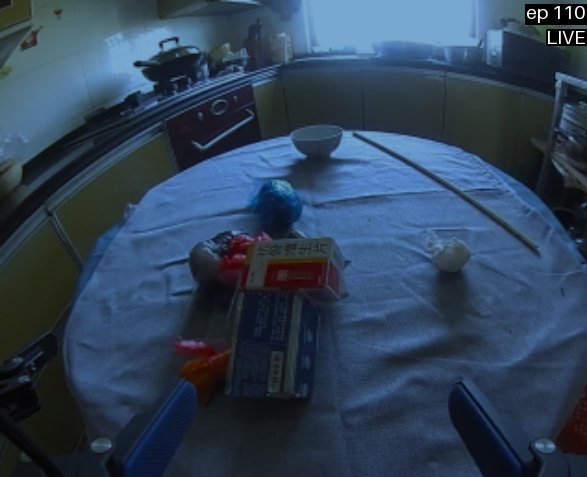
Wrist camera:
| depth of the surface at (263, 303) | 257 mm. |
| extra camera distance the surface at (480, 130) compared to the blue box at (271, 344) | 1072 mm. |
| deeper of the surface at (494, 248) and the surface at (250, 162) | The surface at (250, 162). |
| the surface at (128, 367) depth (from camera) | 293 mm. |
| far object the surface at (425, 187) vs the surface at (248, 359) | The surface at (425, 187). |
